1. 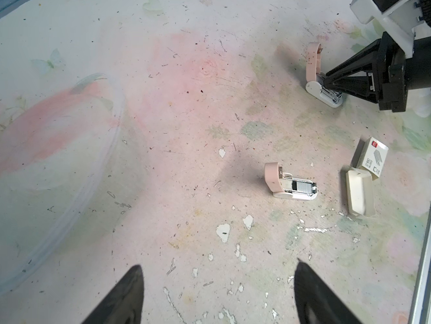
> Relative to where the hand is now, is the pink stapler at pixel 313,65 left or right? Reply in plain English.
Looks like right.
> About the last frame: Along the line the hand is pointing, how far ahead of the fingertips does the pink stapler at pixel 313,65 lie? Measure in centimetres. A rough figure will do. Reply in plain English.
29 centimetres.
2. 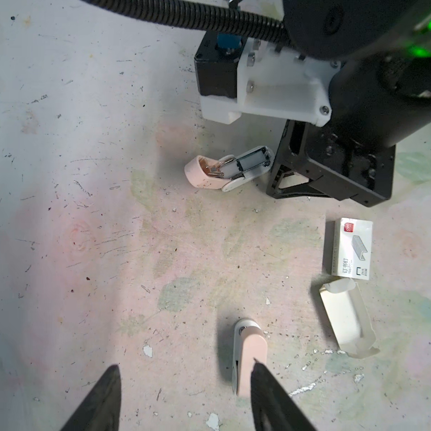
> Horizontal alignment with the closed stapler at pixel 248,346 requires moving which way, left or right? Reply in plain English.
My answer: right.
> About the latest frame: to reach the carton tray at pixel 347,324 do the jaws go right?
yes
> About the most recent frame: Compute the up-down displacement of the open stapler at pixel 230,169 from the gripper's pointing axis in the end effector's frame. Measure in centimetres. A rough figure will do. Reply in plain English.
That's 3 centimetres up, gripper frame.
